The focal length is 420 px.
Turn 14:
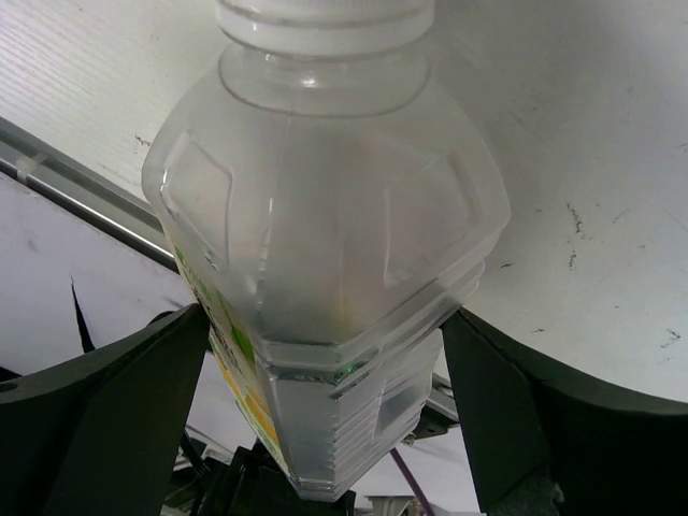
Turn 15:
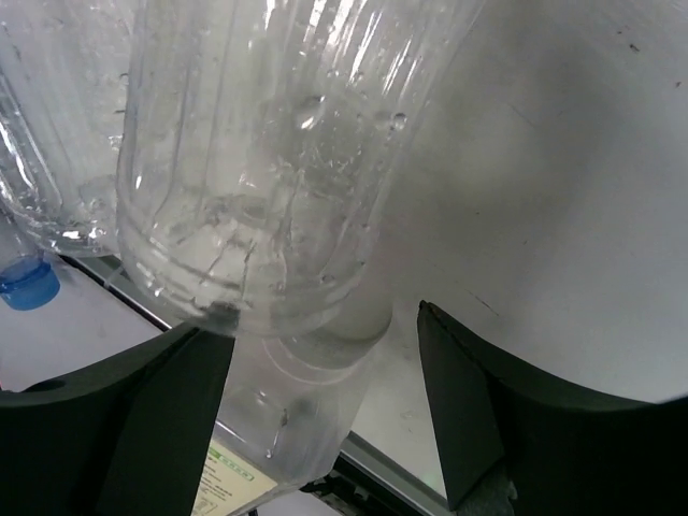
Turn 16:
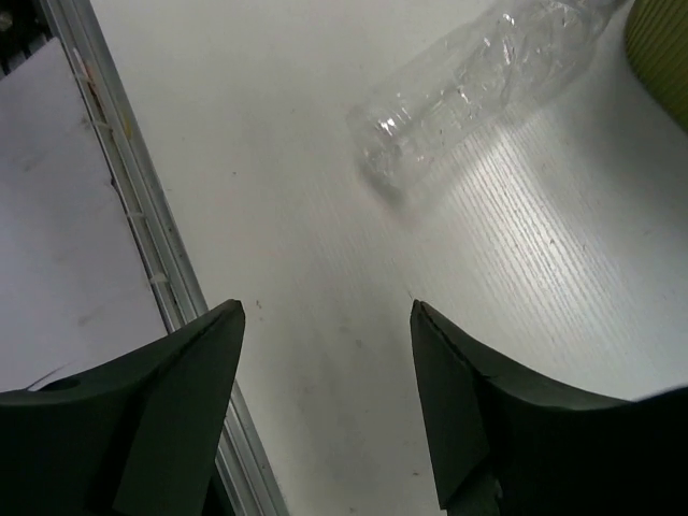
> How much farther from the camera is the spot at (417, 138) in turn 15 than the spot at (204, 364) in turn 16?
1.0 inches
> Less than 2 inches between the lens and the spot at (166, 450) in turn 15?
nope
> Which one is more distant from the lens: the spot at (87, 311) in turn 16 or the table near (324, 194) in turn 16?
the spot at (87, 311) in turn 16
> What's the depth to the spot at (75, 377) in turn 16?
3.2 inches
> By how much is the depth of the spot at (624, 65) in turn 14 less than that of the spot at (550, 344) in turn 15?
2.2 inches
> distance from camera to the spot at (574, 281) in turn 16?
10.9 inches
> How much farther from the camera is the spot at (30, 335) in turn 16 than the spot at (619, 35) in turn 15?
11.7 inches
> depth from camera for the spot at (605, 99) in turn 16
10.9 inches
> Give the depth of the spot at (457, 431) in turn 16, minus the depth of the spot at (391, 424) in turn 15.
-6.5 inches
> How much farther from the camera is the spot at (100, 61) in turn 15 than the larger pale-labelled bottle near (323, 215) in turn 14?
2.6 inches
